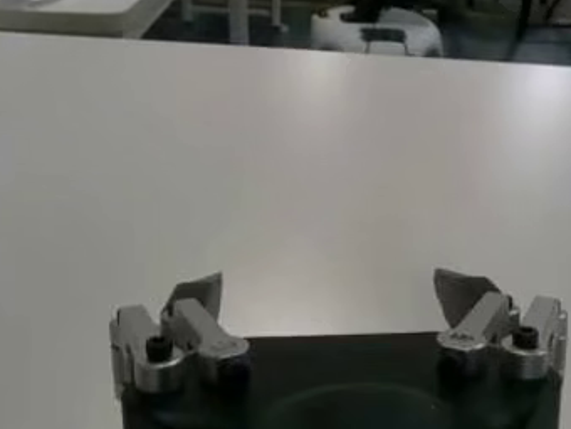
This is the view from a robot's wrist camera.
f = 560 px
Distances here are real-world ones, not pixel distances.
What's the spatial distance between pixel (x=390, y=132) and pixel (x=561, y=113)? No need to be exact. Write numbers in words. seventeen centimetres
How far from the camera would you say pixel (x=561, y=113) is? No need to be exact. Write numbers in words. forty-eight centimetres
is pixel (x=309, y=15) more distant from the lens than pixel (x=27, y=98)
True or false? true
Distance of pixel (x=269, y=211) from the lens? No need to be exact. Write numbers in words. thirty-seven centimetres
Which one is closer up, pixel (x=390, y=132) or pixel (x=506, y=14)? pixel (x=390, y=132)
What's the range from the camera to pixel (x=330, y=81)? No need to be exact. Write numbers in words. fifty-three centimetres
